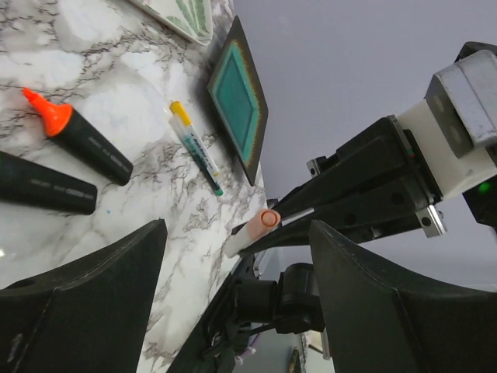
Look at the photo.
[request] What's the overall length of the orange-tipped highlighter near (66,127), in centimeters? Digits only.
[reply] 9.7
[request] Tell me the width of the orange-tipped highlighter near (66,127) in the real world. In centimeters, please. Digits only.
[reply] 2.4
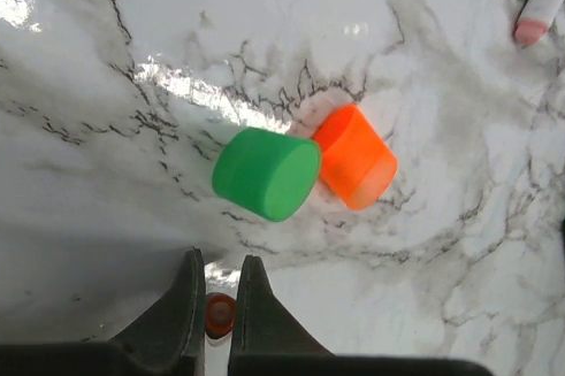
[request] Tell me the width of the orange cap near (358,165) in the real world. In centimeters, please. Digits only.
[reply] 2.6
